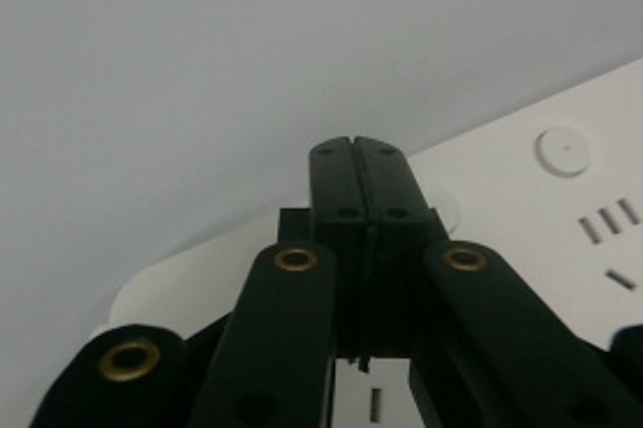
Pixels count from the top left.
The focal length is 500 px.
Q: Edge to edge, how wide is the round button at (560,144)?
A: 14 mm
